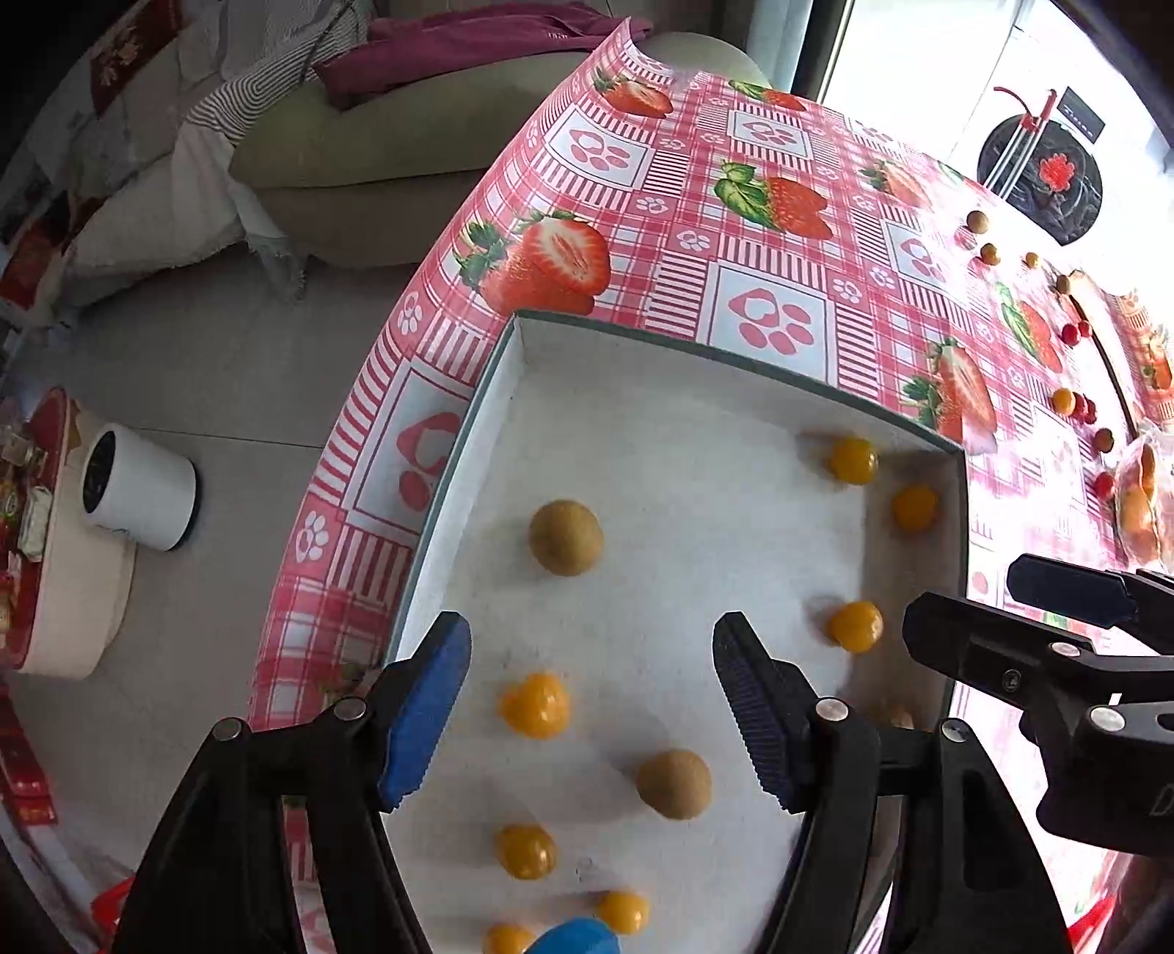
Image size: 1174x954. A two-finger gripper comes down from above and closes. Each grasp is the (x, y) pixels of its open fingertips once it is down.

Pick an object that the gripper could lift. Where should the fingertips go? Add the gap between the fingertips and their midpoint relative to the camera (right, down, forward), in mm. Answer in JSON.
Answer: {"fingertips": [[613, 805], [726, 745]], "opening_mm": 47, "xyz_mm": [29, 100, 141]}

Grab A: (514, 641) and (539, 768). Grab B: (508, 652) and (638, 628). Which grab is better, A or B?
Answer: A

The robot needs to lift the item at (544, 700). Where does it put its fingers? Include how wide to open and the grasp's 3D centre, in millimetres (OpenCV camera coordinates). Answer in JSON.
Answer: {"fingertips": [[489, 668], [590, 739]], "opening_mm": 45, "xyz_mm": [-19, 73, 150]}

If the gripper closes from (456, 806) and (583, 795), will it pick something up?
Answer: No

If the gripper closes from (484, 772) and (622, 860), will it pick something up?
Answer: No

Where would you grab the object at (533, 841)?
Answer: [[471, 826], [586, 859]]

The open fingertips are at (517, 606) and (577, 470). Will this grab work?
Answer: Yes

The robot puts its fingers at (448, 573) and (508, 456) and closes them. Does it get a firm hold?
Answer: No

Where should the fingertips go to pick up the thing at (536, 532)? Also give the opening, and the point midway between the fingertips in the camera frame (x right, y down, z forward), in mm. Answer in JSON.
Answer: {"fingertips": [[504, 560], [629, 528]], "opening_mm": 48, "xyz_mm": [-9, 16, 167]}

